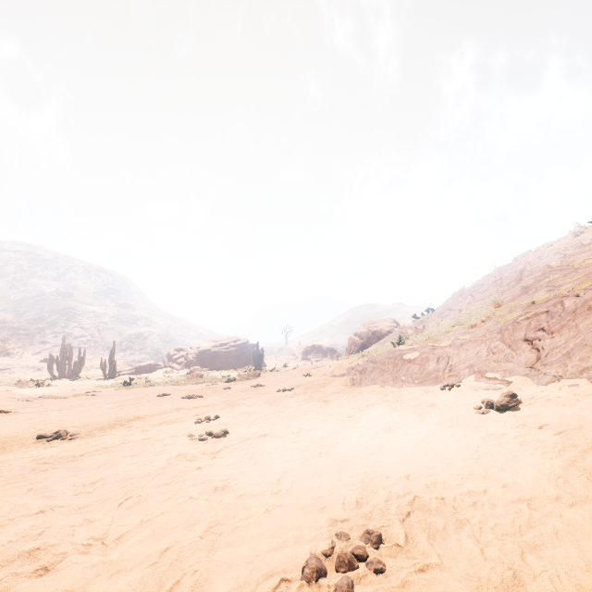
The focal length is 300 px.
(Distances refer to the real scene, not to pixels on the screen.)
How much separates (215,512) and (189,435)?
9.22 feet

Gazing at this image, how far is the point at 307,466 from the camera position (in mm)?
3385

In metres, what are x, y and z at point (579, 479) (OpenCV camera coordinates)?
(2.35, 1.52, 2.46)

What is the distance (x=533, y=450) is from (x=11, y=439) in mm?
8045

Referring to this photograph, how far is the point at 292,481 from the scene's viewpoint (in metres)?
2.94

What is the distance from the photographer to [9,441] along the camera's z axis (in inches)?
209

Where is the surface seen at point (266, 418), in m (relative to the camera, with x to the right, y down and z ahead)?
(-0.60, 2.54, 6.14)

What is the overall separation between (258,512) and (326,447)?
1859 mm

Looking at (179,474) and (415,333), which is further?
(415,333)

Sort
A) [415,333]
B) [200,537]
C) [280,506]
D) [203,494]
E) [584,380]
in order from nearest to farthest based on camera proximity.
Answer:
[200,537]
[280,506]
[203,494]
[584,380]
[415,333]

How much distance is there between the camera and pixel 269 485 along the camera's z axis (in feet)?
9.48

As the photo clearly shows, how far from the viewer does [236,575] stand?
1688 millimetres

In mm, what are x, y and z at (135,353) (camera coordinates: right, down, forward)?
(-36632, 13196, 67562)

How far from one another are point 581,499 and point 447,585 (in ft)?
5.08

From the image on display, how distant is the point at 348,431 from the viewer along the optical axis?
4773 millimetres

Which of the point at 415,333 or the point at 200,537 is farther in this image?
the point at 415,333

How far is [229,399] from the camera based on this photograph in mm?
9172

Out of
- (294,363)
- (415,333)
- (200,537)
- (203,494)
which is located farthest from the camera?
(294,363)

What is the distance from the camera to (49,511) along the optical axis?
2.59 meters

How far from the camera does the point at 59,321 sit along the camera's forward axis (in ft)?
228

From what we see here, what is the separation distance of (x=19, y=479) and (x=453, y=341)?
9.01 metres

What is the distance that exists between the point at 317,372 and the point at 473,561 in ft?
36.9

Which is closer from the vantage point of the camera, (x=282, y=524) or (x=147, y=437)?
(x=282, y=524)
